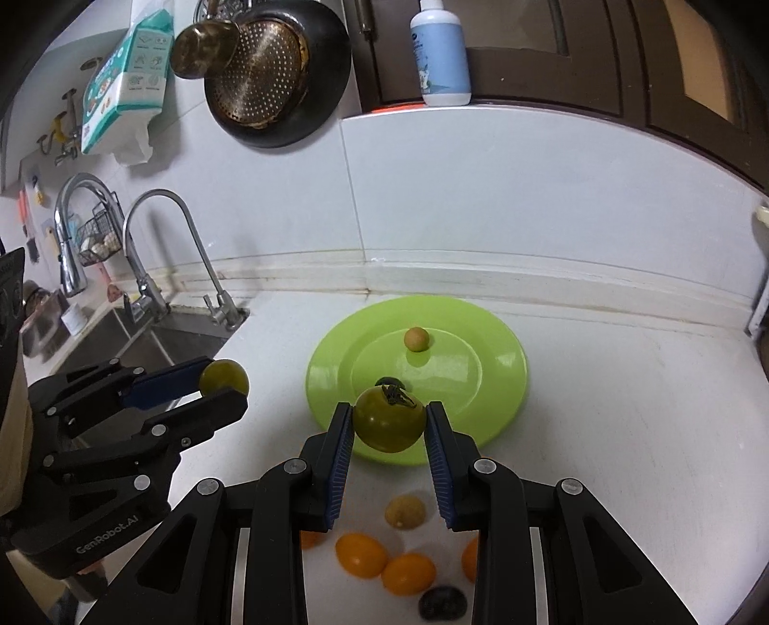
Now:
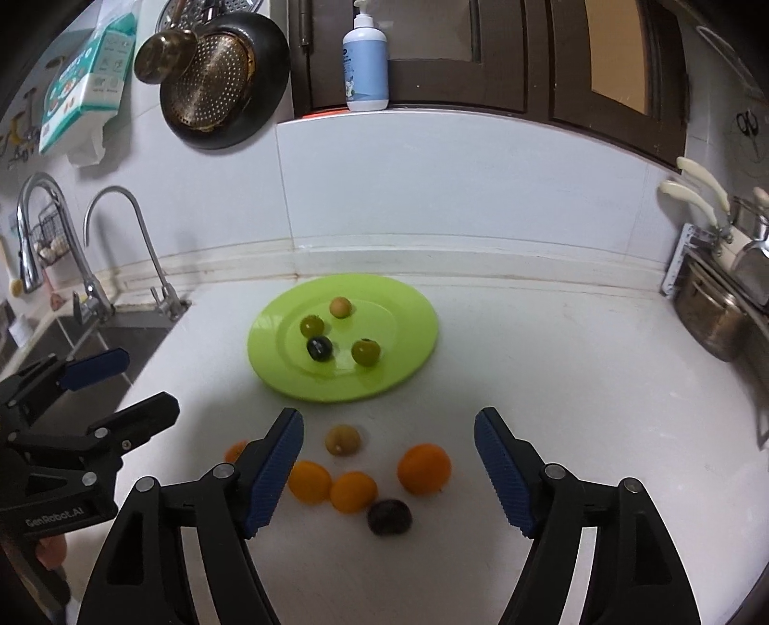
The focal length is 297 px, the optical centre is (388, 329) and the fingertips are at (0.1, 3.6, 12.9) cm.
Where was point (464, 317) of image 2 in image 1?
[552, 357]
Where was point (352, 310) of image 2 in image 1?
[430, 343]
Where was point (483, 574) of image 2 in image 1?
out of view
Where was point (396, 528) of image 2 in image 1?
[447, 617]
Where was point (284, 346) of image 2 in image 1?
[348, 379]
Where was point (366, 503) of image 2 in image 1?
[422, 588]
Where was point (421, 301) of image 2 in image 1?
[509, 338]
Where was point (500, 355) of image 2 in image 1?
[591, 410]
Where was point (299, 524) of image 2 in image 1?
[344, 593]
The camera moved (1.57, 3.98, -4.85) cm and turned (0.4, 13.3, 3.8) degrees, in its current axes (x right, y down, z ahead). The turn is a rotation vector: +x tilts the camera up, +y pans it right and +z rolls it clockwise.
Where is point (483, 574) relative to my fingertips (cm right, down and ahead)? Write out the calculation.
Match in image 1: out of view, so can't triangulate
Depth ≈ 14.8 cm
Right of the camera ≈ 6.7 cm
Down from the camera ≈ 17.2 cm
From the fingertips = (right, down, depth) - fingertips = (6.7, 17.2, 14.8) - (0.1, 3.6, 12.9) = (6.6, 13.6, 1.9) cm
Between the fingers? no
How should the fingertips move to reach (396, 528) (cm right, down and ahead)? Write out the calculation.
Match in image 1: (447, 617)
Lens distortion: too large to triangulate
Depth ≈ 16.8 cm
Right of the camera ≈ 0.5 cm
Down from the camera ≈ 13.4 cm
From the fingertips = (right, down, depth) - fingertips = (0.5, 13.4, 16.8) - (0.1, 3.6, 12.9) = (0.4, 9.8, 3.9) cm
Between the fingers? no
